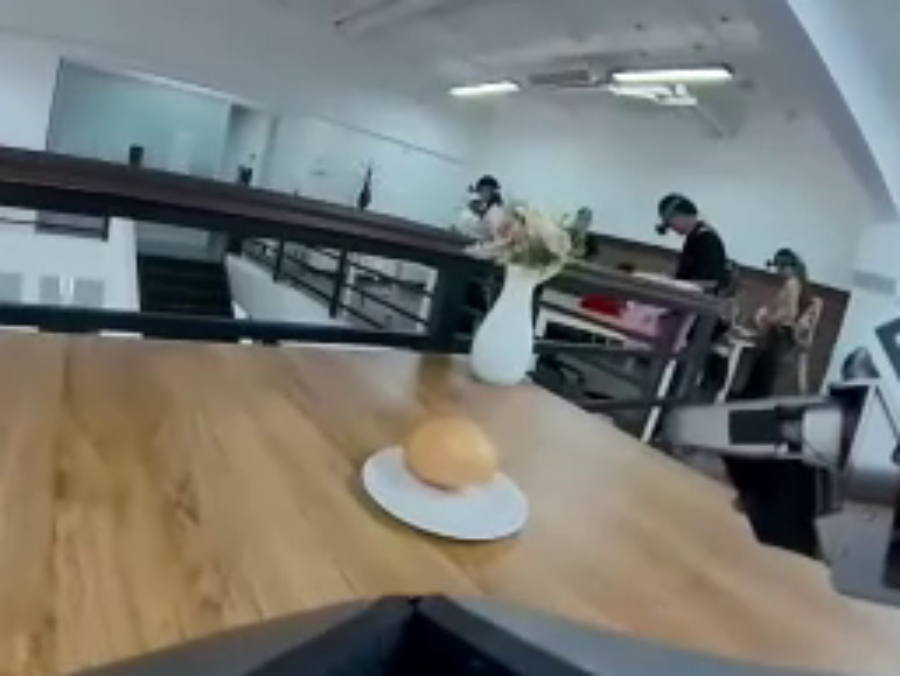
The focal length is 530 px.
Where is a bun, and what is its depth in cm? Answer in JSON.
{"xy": [457, 457], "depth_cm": 45.3}
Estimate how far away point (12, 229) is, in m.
4.695
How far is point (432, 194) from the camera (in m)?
6.107
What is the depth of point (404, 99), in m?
6.472
